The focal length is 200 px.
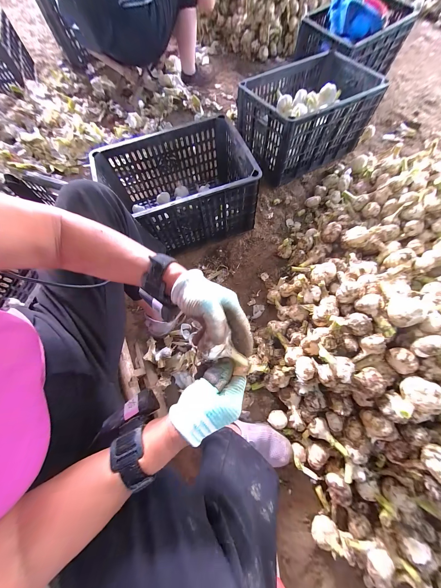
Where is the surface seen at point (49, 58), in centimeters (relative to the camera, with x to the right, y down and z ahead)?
(-95.9, -131.7, 111.4)

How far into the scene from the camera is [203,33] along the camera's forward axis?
1048mm

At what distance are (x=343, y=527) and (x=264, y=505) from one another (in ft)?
1.072

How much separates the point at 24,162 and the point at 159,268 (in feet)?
3.437

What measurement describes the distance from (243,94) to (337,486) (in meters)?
1.164

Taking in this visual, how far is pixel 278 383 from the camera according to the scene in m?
0.527

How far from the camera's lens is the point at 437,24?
127.6cm

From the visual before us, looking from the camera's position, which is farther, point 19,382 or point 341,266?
point 341,266

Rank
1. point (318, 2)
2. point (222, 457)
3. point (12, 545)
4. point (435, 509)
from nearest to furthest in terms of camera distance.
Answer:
1. point (12, 545)
2. point (222, 457)
3. point (435, 509)
4. point (318, 2)

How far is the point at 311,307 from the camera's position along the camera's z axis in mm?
519

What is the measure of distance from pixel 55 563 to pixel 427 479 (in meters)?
0.594

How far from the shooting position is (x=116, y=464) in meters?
0.214

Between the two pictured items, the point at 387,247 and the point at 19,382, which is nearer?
the point at 19,382

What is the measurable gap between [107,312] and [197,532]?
1.167 ft

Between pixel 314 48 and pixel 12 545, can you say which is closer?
pixel 12 545

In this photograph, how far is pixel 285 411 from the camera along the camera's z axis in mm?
545

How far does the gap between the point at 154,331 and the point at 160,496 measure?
1.312ft

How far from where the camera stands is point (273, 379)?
1.749 ft

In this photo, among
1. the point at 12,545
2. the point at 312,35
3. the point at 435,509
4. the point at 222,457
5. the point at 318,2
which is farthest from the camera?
the point at 318,2

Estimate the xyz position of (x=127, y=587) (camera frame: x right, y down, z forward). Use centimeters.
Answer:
(-9.1, 28.6, 19.4)

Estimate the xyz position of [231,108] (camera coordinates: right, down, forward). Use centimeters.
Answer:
(5.7, -93.7, 100.2)

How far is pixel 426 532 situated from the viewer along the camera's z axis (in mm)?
446

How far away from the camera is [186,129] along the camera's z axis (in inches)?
24.16
